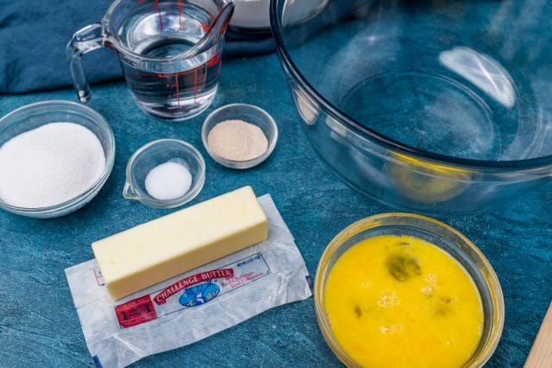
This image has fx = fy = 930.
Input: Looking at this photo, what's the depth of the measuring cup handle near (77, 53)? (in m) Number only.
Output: 0.686
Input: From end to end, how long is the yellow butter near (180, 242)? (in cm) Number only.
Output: 12.1
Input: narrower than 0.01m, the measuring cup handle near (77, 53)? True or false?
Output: false
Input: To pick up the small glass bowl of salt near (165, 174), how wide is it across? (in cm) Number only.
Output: 6.4
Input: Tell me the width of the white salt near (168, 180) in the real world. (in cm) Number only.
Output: 3.5
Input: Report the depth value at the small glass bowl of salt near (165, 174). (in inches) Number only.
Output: 28.0
